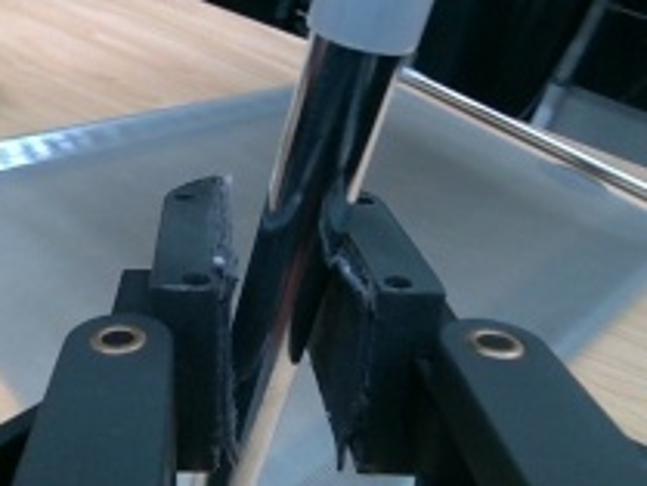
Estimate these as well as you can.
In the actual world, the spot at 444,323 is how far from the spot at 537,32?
About 190.1 centimeters, straight-line.
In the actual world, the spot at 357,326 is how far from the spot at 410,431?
About 1.4 centimeters, straight-line.
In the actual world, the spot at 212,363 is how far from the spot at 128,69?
About 44.1 centimeters, straight-line.
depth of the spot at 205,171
38.4 centimeters from the camera.
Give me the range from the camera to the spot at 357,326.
About 8.2 centimeters from the camera.
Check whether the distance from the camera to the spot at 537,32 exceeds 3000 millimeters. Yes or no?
no
